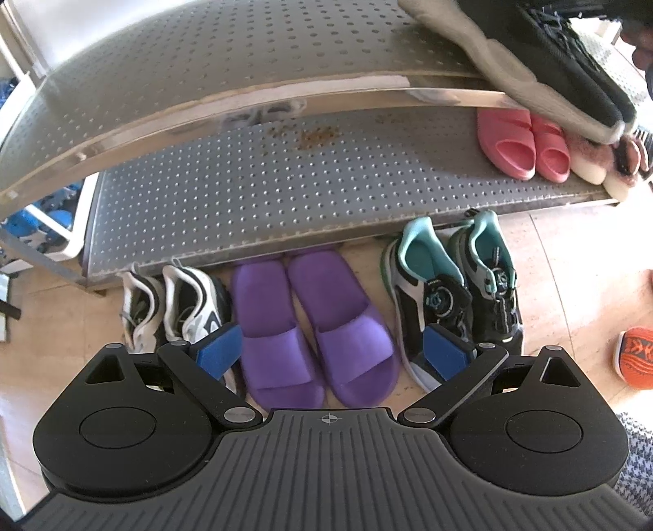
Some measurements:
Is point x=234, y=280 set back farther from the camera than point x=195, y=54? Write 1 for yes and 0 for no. 1
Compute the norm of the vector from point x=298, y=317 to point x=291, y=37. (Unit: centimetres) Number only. 35.0
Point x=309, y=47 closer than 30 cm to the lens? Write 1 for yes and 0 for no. 1
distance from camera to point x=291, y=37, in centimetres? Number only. 22.3
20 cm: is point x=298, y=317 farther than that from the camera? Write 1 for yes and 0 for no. 1
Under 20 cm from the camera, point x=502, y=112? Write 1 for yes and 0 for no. 0
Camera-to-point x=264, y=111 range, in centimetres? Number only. 19.3
